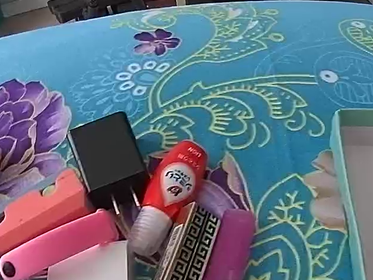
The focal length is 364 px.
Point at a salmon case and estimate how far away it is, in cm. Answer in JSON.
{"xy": [39, 220], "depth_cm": 20.3}
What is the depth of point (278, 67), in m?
0.271
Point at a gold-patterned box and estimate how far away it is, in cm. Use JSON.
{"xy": [178, 277], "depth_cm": 17.2}
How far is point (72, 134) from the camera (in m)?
0.229
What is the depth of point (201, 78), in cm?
27.8
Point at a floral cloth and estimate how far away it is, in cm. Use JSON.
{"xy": [279, 81], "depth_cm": 26.1}
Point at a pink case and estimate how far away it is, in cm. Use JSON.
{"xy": [54, 250], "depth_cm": 16.9}
